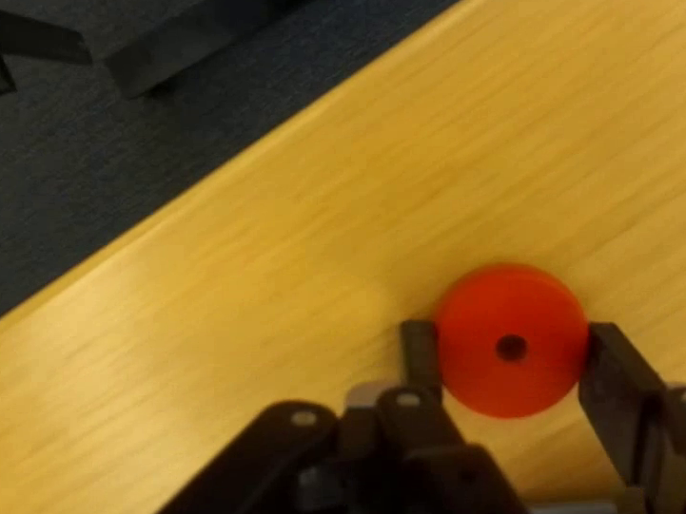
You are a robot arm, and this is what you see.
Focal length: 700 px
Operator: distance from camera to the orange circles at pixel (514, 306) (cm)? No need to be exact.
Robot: 15
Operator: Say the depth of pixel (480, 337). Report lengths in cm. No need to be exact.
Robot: 16
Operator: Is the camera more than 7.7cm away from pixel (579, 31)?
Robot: Yes.
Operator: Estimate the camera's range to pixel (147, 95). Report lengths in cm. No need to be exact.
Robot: 101
